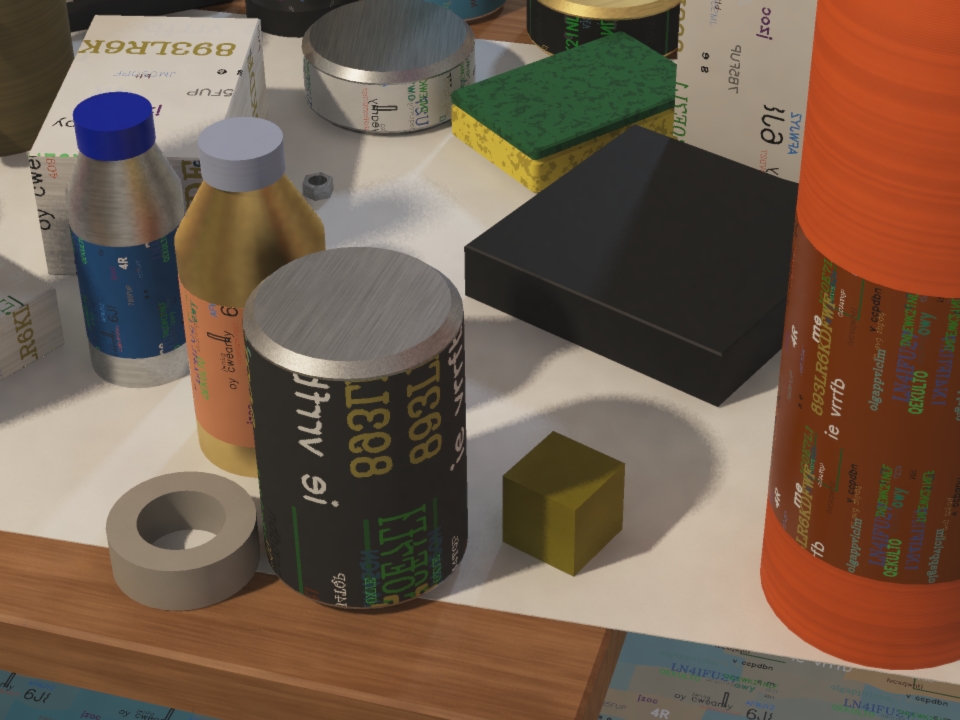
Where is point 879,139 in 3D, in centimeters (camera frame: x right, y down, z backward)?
(11.3, -6.3, -56.6)

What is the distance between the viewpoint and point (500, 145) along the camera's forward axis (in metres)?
0.93

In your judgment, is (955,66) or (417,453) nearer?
(955,66)

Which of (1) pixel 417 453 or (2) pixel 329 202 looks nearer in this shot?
(1) pixel 417 453

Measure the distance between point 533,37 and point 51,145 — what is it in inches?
11.45

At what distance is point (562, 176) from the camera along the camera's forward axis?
885mm

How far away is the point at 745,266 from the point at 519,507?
0.565 ft

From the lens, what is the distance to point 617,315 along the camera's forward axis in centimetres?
80.5

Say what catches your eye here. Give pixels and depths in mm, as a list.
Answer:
- nut (317, 186): 918 mm

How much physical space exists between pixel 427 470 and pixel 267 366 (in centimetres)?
6.7

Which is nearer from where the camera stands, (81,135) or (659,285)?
(81,135)

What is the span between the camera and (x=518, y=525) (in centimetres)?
72.3

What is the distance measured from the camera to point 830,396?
627 millimetres

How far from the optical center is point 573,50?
3.225 ft

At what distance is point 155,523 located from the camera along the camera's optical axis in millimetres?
732

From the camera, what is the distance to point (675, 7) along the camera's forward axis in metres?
1.01

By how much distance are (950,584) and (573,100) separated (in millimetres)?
364

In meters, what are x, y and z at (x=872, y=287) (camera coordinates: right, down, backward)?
(0.117, -0.022, -0.594)
